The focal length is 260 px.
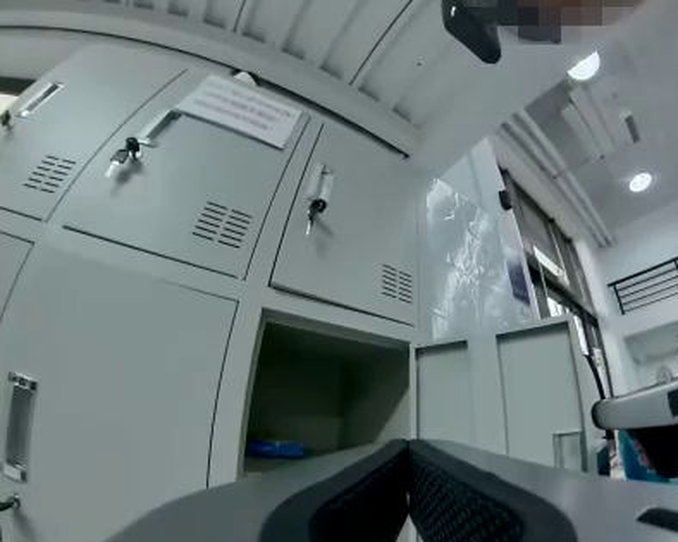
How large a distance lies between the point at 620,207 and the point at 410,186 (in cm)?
685.5

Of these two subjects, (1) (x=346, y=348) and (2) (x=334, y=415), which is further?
(2) (x=334, y=415)

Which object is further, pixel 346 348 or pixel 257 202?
pixel 346 348

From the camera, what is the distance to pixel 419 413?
0.349 metres

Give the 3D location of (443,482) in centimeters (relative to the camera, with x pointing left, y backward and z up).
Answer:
(-3.0, -6.0, -6.6)

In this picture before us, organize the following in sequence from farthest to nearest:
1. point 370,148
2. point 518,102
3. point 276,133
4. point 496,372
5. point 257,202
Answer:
point 518,102 > point 370,148 > point 276,133 > point 257,202 > point 496,372

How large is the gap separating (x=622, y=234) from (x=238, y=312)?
7.682 m

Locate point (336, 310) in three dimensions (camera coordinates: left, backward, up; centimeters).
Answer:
(0.5, -37.8, -5.7)

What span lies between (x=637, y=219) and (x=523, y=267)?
5.692 metres

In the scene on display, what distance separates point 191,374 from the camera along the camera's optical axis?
0.879 feet

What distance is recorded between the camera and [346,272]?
1.349ft

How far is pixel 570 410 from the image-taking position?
0.200 m

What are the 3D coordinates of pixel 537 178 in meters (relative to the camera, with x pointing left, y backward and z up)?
(-3.291, -3.610, 1.768)

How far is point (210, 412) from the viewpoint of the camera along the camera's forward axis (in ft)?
0.842

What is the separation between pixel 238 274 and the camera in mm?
344

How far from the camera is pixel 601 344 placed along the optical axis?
317.5cm

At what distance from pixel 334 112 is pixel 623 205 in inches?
261.53

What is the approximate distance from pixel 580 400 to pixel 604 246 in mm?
7435

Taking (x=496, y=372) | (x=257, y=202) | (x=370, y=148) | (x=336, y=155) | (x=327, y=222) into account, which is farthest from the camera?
(x=370, y=148)

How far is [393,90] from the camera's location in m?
1.419

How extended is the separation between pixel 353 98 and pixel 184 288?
1.483 metres

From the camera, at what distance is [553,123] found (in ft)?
10.557

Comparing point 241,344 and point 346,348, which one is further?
point 346,348
